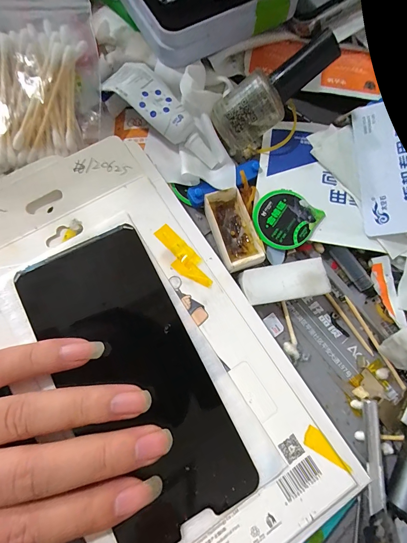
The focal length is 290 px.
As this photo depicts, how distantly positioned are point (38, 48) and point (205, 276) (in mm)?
164

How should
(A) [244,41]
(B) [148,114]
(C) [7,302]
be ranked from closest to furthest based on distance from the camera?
1. (C) [7,302]
2. (B) [148,114]
3. (A) [244,41]

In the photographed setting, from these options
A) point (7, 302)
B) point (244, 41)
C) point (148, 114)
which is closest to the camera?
point (7, 302)

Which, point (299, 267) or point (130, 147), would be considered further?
point (130, 147)

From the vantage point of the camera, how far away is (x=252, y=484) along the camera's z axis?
14.0cm

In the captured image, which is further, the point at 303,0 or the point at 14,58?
the point at 303,0

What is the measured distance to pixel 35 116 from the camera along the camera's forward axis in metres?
0.166

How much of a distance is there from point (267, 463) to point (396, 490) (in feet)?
0.227

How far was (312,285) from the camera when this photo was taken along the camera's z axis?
159 millimetres

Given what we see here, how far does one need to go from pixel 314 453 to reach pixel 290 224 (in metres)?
0.126

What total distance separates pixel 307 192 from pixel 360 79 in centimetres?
10.0

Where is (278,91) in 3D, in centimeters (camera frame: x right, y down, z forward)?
(4.6, -11.0, 17.6)

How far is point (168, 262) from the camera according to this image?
168mm

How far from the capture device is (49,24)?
0.572 feet

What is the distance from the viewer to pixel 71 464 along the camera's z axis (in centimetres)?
12.2

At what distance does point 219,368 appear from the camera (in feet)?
0.504

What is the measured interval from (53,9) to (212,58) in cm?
10.1

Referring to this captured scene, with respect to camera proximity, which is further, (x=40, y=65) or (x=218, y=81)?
(x=218, y=81)

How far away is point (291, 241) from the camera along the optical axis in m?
0.177

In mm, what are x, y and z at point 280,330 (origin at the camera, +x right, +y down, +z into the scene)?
(47, 36, 174)

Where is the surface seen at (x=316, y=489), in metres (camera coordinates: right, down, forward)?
(0.056, 0.108, 0.143)

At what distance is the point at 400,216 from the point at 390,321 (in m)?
0.064

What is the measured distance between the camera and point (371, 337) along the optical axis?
17.7cm
